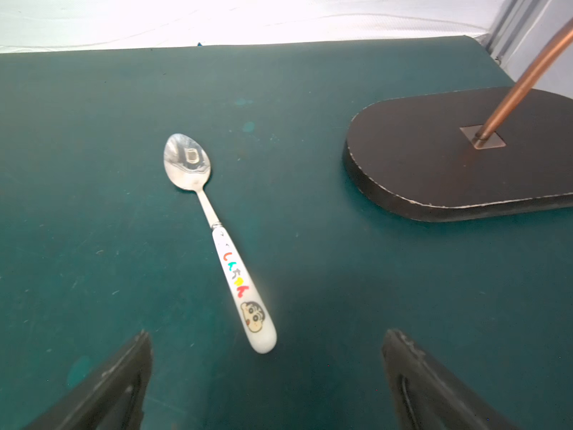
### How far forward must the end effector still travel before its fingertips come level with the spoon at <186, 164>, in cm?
15.8

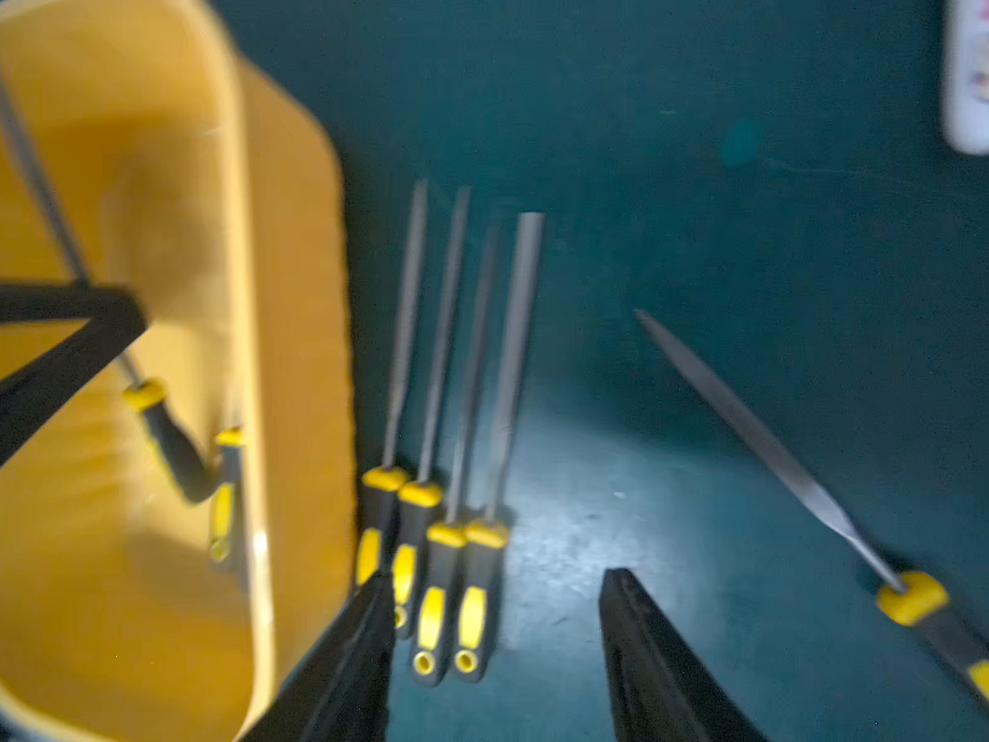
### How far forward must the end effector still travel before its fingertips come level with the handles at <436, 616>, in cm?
4.9

